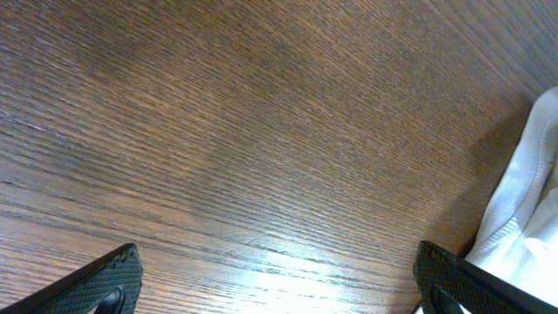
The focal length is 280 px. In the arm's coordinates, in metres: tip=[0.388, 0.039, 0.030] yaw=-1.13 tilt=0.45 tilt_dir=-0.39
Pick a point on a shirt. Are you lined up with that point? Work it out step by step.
Shirt: pixel (527, 201)
Where the gripper would land: (247, 214)
Gap right in the picture ≈ 0.189 m
Gap up in the picture ≈ -0.008 m (measured parallel to the ground, though from here the point appears above the landing spot)
Picture right, in the arm's axes = (cos(yaw), sin(yaw)) = (cos(-1.13), sin(-1.13)) = (0.427, -0.904)
Picture up, in the arm's axes = (-sin(yaw), cos(yaw)) = (0.904, 0.427)
Move = gap right × picture right + gap up × picture up = 0.189 × (0.427, -0.904) + (-0.008) × (0.904, 0.427) = (0.073, -0.174) m
Goal = tip + move = (0.388, 0.039) + (0.073, -0.174) = (0.461, -0.135) m
Length of the move = √(0.073² + (-0.174)²) = 0.189 m
Lined up (within 0.02 m)? 0.189 ≥ 0.02, so no
